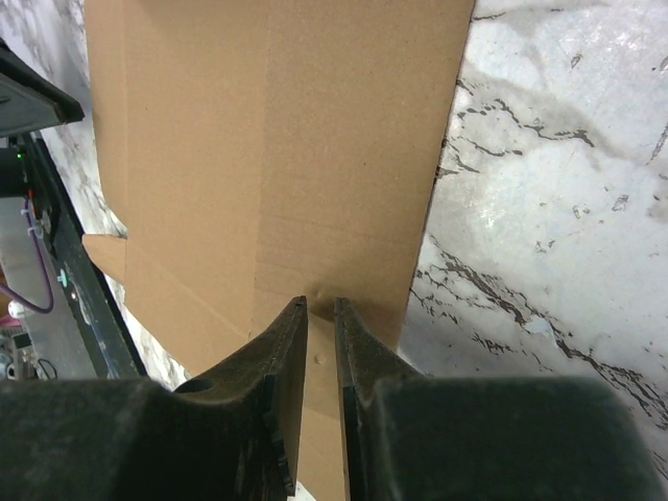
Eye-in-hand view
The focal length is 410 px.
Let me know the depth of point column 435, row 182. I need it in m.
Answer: It's about 0.131 metres away.
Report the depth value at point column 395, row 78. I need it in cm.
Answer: 13.2 centimetres.
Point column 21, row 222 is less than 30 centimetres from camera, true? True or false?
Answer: false
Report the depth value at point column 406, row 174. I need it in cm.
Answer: I'd estimate 13.6 centimetres.
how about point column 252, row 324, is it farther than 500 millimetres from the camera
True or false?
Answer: false
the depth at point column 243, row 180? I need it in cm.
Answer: Close to 19.8 centimetres.
